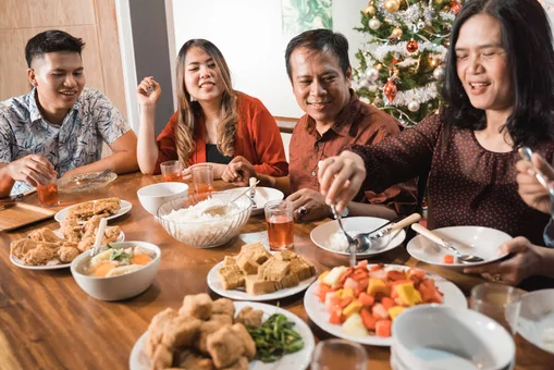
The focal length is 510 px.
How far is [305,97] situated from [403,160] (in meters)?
0.54

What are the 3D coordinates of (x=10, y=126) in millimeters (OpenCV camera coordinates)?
(-1308, -286, 2526)

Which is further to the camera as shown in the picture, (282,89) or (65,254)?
(282,89)

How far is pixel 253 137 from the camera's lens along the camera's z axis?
2723 mm

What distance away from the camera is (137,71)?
3.86m

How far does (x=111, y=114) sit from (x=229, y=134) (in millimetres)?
667

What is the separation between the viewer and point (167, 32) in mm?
3836

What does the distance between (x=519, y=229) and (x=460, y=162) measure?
0.27 m

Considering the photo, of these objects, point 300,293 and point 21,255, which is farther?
point 21,255

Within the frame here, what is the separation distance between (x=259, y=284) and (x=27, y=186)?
6.29 ft

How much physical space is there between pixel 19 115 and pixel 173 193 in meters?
1.17

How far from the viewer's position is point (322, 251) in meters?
1.44

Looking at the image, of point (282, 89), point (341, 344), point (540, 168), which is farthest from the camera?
point (282, 89)

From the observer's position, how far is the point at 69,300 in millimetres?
1237

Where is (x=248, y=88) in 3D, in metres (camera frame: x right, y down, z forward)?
(-0.31, -1.06, 5.65)

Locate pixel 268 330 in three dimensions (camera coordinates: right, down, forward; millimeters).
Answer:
(-16, 275, 969)

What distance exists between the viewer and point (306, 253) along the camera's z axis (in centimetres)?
144

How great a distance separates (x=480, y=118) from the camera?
1672 millimetres

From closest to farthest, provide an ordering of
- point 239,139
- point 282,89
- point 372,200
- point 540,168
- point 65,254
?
point 540,168 < point 65,254 < point 372,200 < point 239,139 < point 282,89

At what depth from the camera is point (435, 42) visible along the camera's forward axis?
384 centimetres

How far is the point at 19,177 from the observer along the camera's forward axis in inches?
79.5

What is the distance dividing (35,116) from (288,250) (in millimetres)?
1814

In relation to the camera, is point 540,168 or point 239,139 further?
point 239,139
